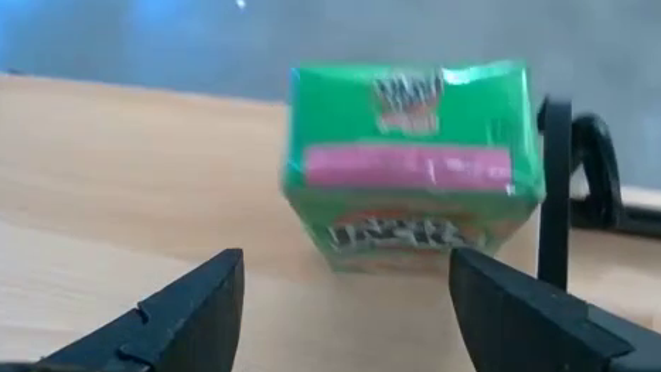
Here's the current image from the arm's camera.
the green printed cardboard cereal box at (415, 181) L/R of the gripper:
Right
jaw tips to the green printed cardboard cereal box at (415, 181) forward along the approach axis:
1.9 centimeters
